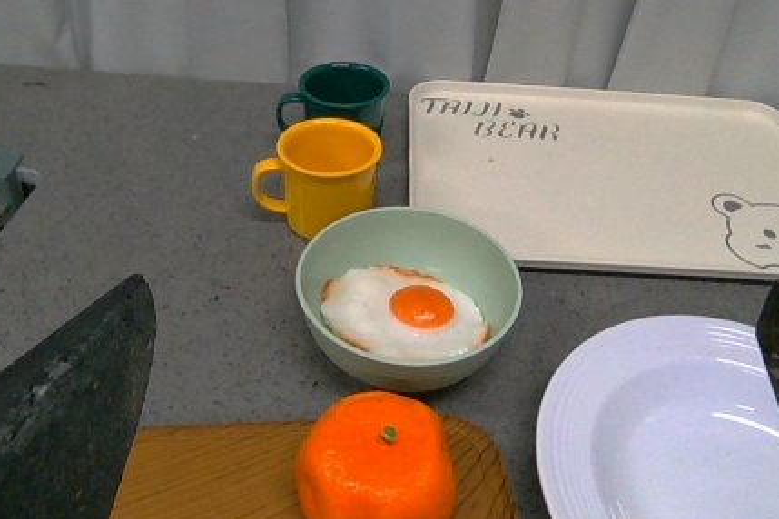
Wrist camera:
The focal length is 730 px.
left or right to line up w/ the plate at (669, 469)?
right

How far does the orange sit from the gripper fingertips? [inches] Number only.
9.4

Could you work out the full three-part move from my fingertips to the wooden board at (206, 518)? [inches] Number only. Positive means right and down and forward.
-3.8, 9.9, 5.5

